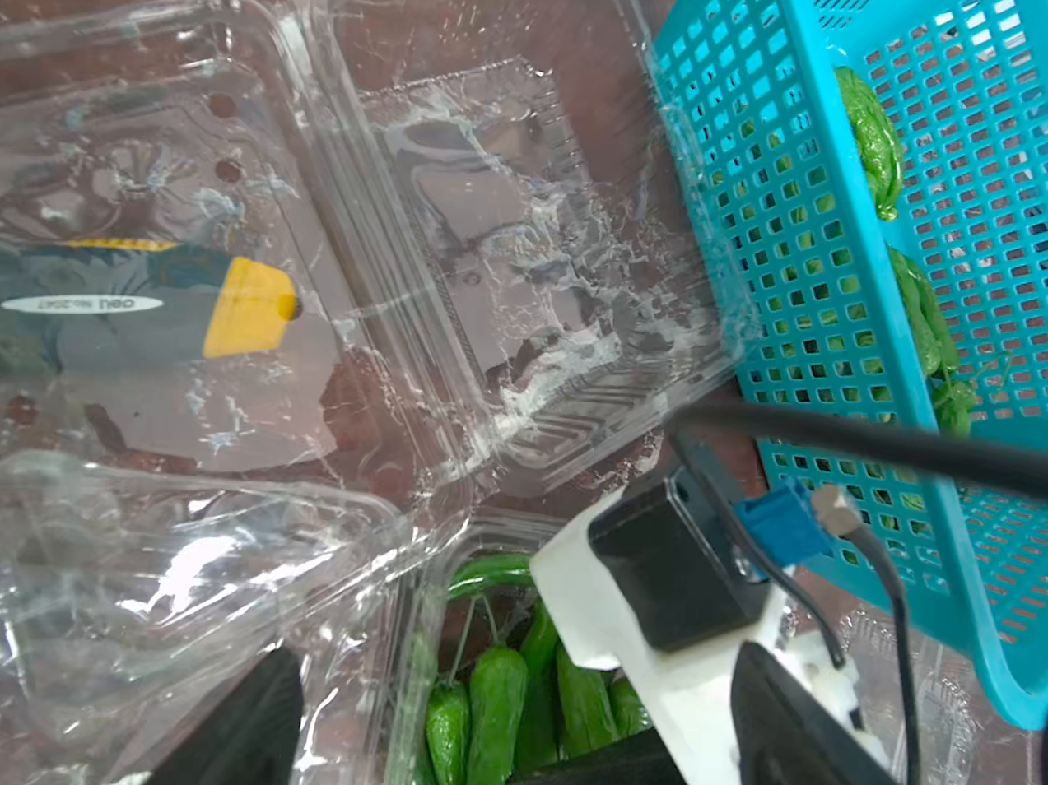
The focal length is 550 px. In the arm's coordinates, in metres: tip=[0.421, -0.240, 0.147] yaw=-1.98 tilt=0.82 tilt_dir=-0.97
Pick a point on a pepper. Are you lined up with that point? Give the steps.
Pepper: at (446, 731)
Where the gripper would land, going straight down: (346, 567)
Offset right in the picture ≈ 0.037 m
Offset up in the picture ≈ -0.055 m
Picture right, in the arm's axes = (cos(yaw), sin(yaw)) = (cos(-1.98), sin(-1.98)) = (-0.398, -0.917)
Picture up, in the arm's axes = (-sin(yaw), cos(yaw)) = (0.917, -0.398)
Move = offset right × picture right + offset up × picture up = 0.037 × (-0.398, -0.917) + (-0.055) × (0.917, -0.398) = (-0.065, -0.012) m
Target = tip + move = (0.421, -0.240) + (-0.065, -0.012) = (0.356, -0.252) m
Distance to move = √((-0.065)² + (-0.012)²) = 0.066 m
Lined up (within 0.02 m)? 0.066 ≥ 0.02, so no
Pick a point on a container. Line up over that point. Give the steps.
Container: at (479, 49)
Where the gripper would land, going straight down: (346, 567)
Offset right in the picture ≈ 0.049 m
Offset up in the picture ≈ 0.215 m
Picture right, in the arm's axes = (cos(yaw), sin(yaw)) = (cos(-1.98), sin(-1.98)) = (-0.398, -0.917)
Picture up, in the arm's axes = (-sin(yaw), cos(yaw)) = (0.917, -0.398)
Move = offset right × picture right + offset up × picture up = 0.049 × (-0.398, -0.917) + 0.215 × (0.917, -0.398) = (0.178, -0.131) m
Target = tip + move = (0.421, -0.240) + (0.178, -0.131) = (0.599, -0.371) m
Distance to move = √(0.178² + (-0.131)²) = 0.221 m
Lined up to begin with (within 0.02 m)? 0.221 ≥ 0.02, so no
